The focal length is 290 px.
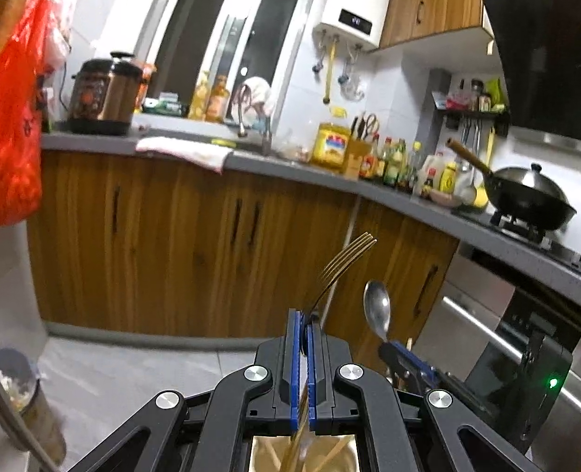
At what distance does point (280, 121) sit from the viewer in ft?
4.567

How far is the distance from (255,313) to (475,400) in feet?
3.197

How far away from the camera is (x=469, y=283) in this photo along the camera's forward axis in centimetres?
57.9

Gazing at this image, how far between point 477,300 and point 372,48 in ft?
4.637

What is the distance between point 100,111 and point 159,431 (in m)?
1.022

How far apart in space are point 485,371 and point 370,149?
1.117 metres

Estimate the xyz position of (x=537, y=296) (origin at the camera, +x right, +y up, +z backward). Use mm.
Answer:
(501, -120, -408)

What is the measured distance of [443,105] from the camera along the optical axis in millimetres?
1165

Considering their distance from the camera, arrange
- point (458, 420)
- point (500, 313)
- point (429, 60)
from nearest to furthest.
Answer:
point (458, 420) → point (500, 313) → point (429, 60)

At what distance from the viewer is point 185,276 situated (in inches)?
36.94

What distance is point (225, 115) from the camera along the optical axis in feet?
4.432

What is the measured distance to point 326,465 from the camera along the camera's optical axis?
16.7 centimetres

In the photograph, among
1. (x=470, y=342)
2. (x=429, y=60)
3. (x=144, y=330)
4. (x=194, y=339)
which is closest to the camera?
(x=470, y=342)

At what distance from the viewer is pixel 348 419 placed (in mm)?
65

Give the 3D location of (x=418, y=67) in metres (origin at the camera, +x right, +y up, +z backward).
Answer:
(0.691, 0.939, -1.258)

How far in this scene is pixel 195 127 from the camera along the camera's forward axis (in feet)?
4.228

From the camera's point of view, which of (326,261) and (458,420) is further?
(326,261)

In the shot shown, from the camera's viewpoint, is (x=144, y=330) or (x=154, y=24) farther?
(x=154, y=24)

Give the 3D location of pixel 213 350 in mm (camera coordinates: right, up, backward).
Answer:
(-335, -485, -1117)

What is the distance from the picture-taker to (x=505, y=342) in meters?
0.424

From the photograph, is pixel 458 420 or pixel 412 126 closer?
pixel 458 420

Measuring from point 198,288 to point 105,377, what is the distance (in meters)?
0.511

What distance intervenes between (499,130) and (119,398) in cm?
184.8
